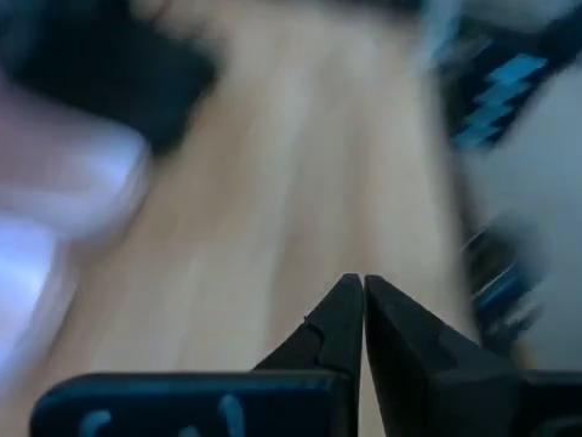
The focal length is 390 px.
From the viewpoint of this photo, pixel (245, 270) is 0.252m away.
From the viewpoint of this photo, pixel (209, 113) is 0.334m away.
From the viewpoint of this photo, pixel (461, 124) is 0.381m away.
From the viewpoint of this photo, pixel (317, 78) is 0.387m away.
From the viewpoint of this photo, pixel (217, 34) is 0.407m away.
